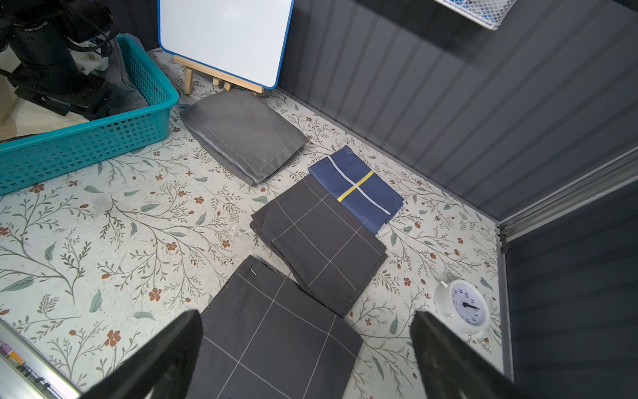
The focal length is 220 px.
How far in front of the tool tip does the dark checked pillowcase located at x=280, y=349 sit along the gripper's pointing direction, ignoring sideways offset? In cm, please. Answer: 13.6 centimetres.
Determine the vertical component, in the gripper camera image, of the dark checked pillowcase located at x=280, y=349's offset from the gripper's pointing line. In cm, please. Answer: Down: 24.7 centimetres.
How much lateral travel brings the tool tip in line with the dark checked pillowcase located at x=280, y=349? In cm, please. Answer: Left: 4.4 centimetres.
